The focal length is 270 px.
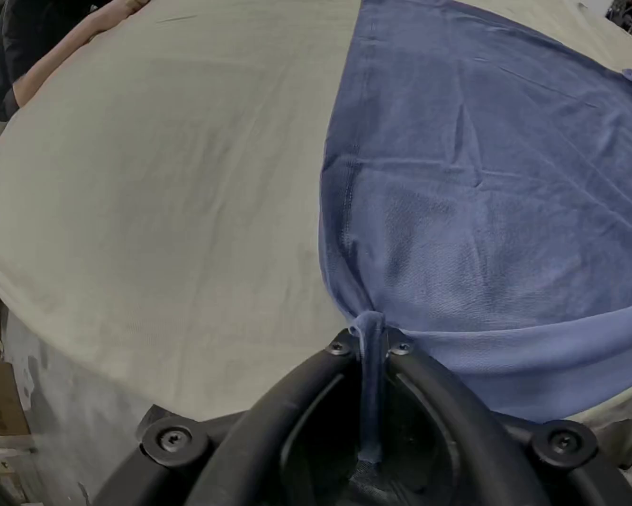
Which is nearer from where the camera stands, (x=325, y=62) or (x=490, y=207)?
(x=490, y=207)

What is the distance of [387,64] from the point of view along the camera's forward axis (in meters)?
0.17

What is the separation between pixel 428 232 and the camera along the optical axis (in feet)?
0.45

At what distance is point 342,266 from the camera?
13.8 centimetres

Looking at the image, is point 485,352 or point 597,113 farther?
point 597,113

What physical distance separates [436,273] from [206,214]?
0.13 m

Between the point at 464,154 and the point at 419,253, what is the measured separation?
0.254 ft

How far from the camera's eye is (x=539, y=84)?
160 mm

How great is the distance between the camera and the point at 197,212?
15.0 cm

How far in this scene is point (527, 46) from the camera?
182 mm

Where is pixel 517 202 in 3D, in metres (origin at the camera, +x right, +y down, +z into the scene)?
(0.128, -0.029, 0.137)

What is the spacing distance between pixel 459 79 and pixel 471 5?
0.679 feet

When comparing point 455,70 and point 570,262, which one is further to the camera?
point 455,70

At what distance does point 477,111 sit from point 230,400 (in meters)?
0.25

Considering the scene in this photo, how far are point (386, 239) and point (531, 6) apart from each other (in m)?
0.58

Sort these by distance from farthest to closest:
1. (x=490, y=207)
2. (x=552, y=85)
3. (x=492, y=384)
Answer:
(x=552, y=85) → (x=490, y=207) → (x=492, y=384)

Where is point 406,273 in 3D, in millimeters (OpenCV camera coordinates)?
(46, 11, 134)

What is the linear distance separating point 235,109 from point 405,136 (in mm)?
117

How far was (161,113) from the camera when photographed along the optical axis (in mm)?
172

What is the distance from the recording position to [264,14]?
0.21 metres

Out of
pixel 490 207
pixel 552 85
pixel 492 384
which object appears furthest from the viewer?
pixel 552 85

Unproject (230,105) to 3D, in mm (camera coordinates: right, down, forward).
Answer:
(-64, -99, 166)

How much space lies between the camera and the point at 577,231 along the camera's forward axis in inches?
4.94
